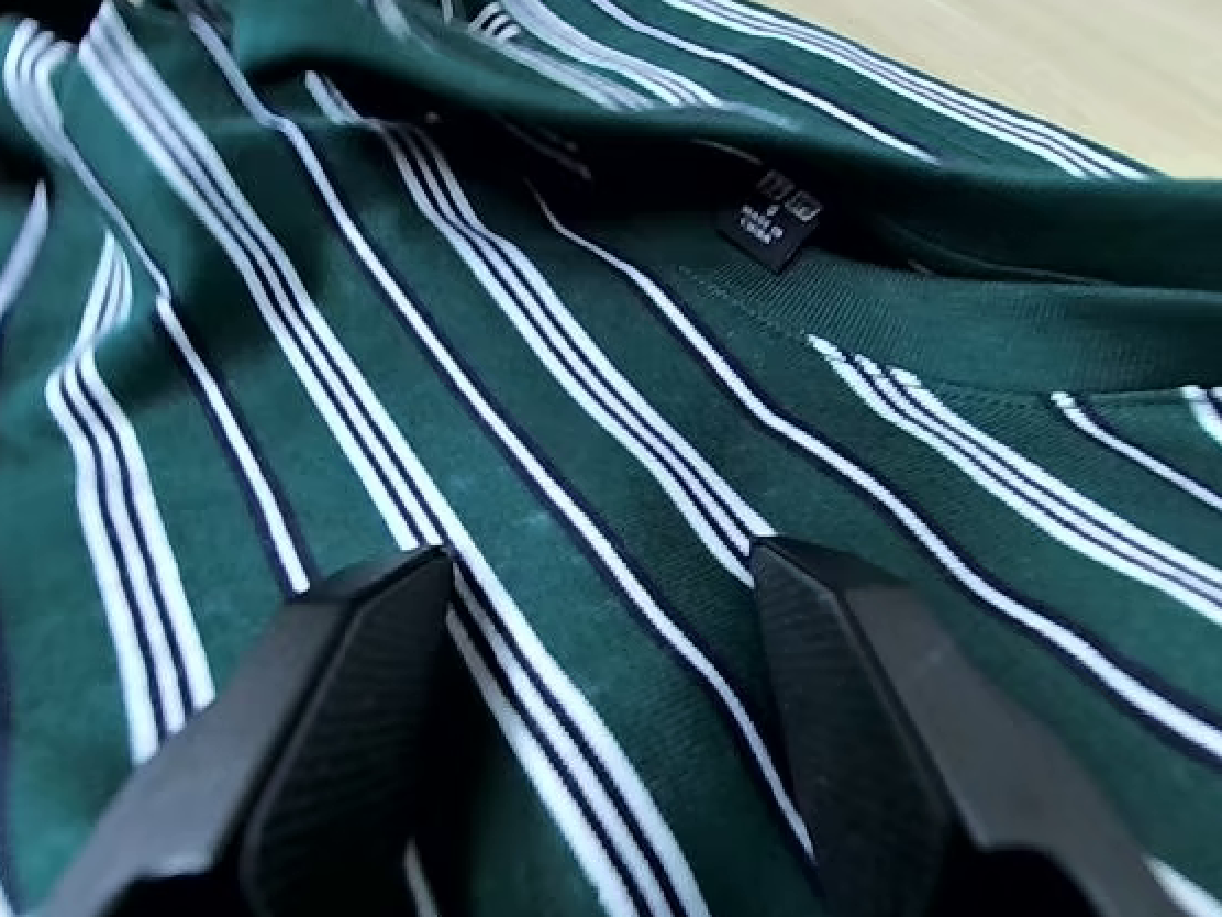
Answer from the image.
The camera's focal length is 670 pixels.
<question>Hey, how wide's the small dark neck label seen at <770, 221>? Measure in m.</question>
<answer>0.015 metres</answer>
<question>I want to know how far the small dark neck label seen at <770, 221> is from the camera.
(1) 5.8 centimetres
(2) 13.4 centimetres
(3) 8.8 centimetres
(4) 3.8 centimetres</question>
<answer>2</answer>
